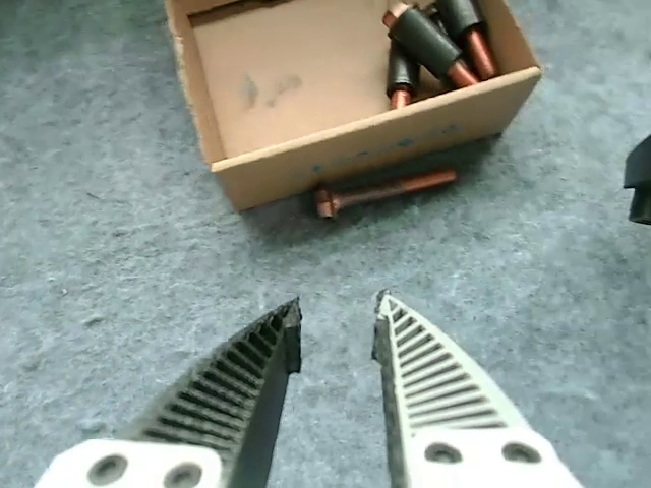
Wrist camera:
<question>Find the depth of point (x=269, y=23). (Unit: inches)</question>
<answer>10.8 inches</answer>
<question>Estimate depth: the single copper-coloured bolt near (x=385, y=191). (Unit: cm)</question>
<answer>23.4 centimeters</answer>
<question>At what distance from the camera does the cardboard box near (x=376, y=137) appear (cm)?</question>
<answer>20.8 centimeters</answer>
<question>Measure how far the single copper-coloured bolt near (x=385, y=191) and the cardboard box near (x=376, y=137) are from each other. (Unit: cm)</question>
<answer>3.5 centimeters</answer>
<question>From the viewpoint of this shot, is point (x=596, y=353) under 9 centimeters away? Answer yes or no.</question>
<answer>no</answer>
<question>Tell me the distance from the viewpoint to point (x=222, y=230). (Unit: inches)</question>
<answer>9.5 inches</answer>
